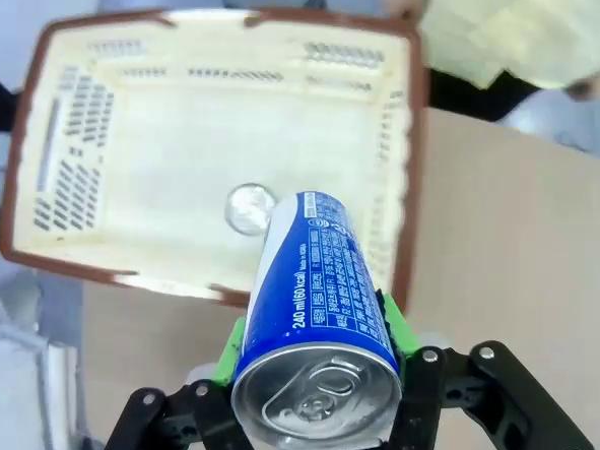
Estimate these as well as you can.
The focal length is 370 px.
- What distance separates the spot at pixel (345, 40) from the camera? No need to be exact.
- ~31 centimetres.
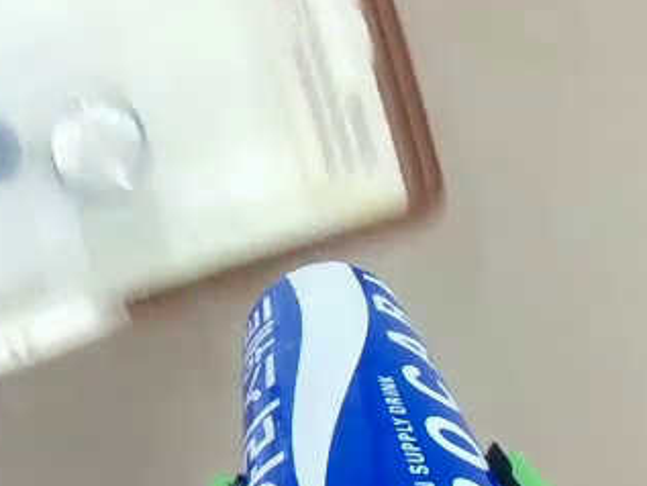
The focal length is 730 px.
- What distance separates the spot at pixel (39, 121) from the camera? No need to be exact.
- ~47 centimetres.
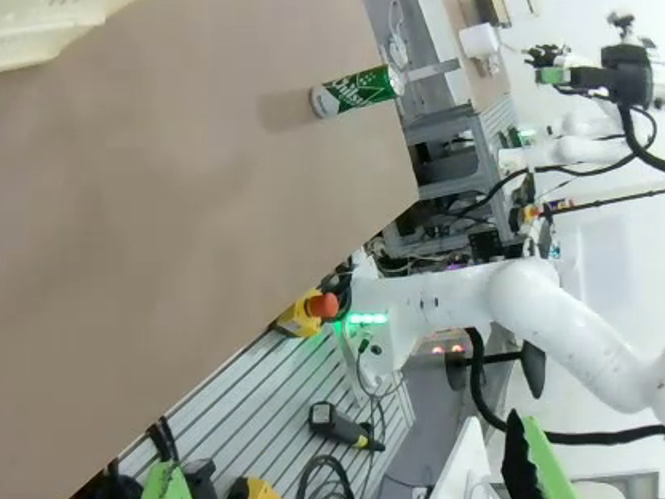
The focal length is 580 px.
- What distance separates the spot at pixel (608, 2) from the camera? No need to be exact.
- ~388 centimetres.
